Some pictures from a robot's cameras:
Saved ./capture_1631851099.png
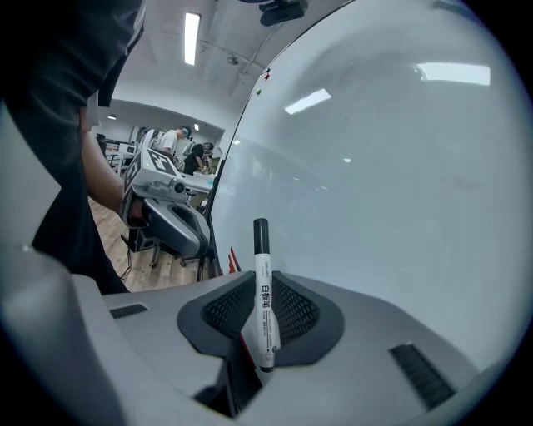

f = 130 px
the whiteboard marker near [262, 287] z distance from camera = 10 centimetres
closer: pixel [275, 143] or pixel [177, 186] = pixel [177, 186]
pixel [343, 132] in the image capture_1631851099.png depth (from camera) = 10 centimetres
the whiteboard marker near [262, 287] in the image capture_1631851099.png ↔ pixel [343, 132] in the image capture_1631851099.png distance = 17 centimetres
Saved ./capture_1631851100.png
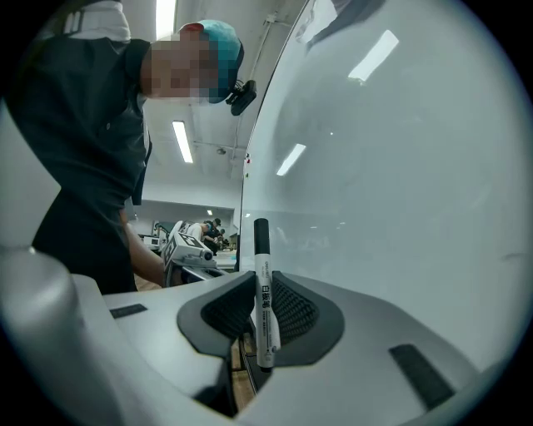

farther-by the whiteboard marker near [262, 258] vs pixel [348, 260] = 2 centimetres
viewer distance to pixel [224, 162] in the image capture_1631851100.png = 304 centimetres
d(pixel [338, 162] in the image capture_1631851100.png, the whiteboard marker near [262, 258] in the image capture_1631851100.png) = 12 centimetres
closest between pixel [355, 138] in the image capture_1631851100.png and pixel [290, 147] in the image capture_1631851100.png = pixel [355, 138] in the image capture_1631851100.png
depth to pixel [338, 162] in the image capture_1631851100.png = 11 centimetres
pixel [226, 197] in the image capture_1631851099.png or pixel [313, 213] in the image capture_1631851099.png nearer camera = pixel [313, 213] in the image capture_1631851099.png
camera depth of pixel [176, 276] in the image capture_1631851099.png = 102 centimetres
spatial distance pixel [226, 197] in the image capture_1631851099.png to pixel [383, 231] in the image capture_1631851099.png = 46 centimetres
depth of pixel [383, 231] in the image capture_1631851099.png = 7 centimetres
